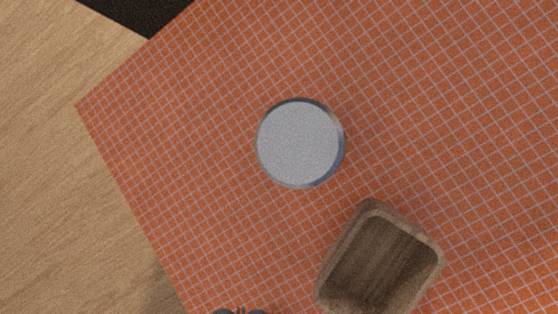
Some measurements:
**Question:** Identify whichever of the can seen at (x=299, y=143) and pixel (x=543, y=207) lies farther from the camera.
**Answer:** pixel (x=543, y=207)

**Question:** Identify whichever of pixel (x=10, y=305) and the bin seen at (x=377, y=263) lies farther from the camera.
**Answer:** pixel (x=10, y=305)

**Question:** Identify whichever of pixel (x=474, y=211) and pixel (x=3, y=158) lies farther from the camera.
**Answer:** pixel (x=3, y=158)

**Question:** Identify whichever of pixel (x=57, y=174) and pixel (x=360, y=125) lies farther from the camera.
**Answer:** pixel (x=57, y=174)

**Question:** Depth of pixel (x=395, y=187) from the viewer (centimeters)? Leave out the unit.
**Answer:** 31

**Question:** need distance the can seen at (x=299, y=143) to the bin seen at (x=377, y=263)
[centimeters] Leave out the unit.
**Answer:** 18

